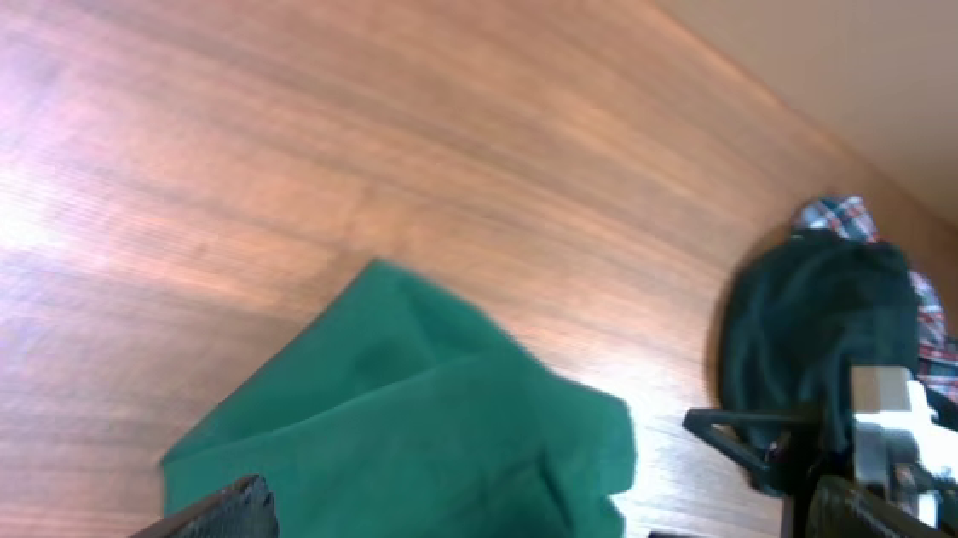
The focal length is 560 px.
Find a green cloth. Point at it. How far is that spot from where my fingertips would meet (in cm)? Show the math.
Where the fingertips would meet: at (540, 503), depth ≈ 9.5 cm
Green cloth: at (445, 460), depth ≈ 36.2 cm
Forward = object depth − fingertip depth = 36.2 − 9.5 = 26.7 cm
Right of the fingertips ≈ -6.5 cm
Down from the fingertips ≈ 6.6 cm
Distance = √(forward² + right² + down²) = √(26.7² + (-6.5)² + 6.6²) = 28.3 cm
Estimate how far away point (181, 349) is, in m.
0.303
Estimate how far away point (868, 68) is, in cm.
56.5
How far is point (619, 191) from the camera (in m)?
0.489
